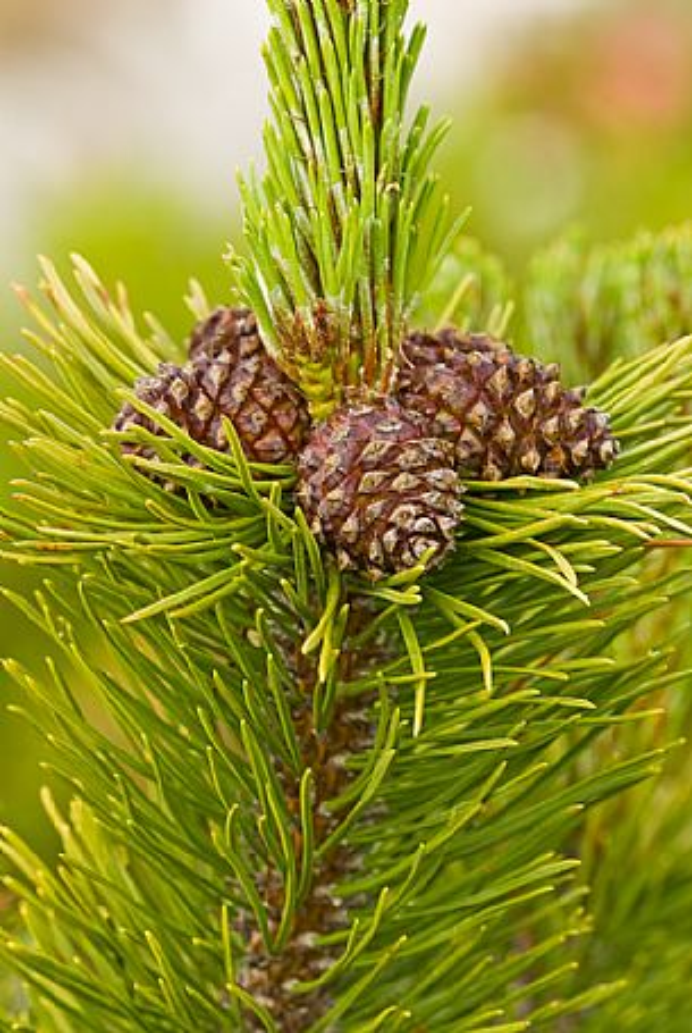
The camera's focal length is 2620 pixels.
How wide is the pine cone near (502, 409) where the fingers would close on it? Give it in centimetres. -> 2
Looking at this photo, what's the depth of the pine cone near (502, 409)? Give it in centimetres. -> 44
